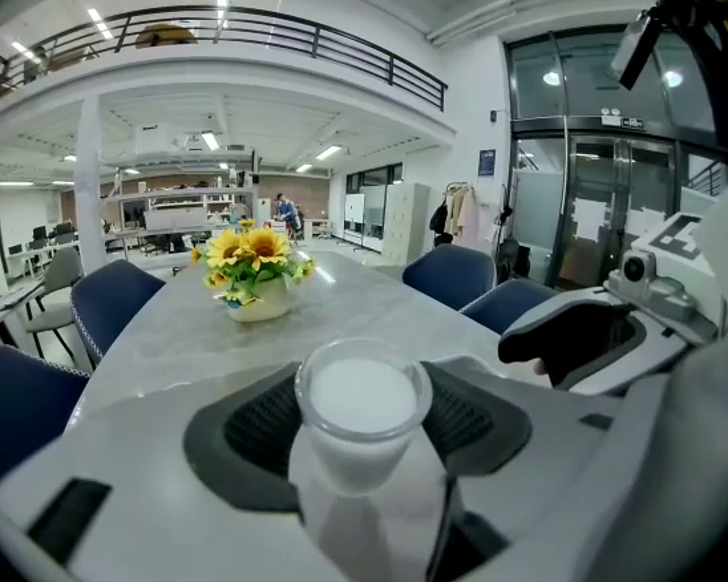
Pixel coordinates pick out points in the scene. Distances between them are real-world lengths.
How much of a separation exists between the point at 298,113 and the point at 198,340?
3862 millimetres

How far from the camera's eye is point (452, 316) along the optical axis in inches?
16.35

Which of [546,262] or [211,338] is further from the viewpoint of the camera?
[546,262]

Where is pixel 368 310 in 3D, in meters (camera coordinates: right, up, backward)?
(0.010, -0.041, -0.427)

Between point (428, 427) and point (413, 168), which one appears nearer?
point (428, 427)

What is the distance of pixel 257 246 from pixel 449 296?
0.685 m

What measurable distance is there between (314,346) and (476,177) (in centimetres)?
382.9

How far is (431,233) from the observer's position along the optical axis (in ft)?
12.865

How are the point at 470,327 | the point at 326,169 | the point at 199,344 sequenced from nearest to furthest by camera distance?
1. the point at 199,344
2. the point at 470,327
3. the point at 326,169

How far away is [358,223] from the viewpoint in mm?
5337

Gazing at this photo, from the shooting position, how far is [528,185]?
7.955ft

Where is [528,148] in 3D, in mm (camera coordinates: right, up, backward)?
(2767, 2297, -2277)

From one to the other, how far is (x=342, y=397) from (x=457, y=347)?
0.971ft

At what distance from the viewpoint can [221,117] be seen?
2079mm

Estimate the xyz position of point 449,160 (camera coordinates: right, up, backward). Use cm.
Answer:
(165.2, 245.7, -316.5)

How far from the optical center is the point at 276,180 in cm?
483.6

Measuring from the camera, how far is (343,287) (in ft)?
1.751

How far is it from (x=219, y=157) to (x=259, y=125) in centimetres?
185.4

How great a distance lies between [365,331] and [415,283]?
1.983 feet

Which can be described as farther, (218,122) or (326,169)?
(326,169)

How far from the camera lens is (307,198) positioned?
5.392m

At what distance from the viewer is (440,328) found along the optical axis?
372 mm

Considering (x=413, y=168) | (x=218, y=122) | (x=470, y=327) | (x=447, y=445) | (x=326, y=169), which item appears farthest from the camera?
(x=326, y=169)
